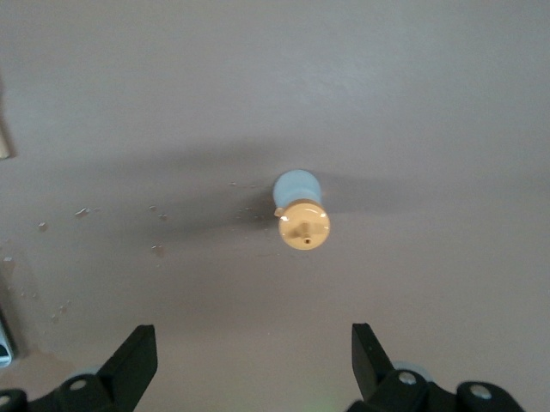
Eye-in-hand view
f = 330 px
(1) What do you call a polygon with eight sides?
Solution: An octagon
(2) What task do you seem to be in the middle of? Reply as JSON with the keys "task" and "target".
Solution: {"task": "probably reaching to pick something up", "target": "small light blue container with a yellow-orange top"}
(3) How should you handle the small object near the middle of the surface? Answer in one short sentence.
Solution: Grip it gently around its body and keep it upright, in case it tips or leaks.
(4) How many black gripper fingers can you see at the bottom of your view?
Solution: Two fingers
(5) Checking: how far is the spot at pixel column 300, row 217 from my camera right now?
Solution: Around 346 millimetres.
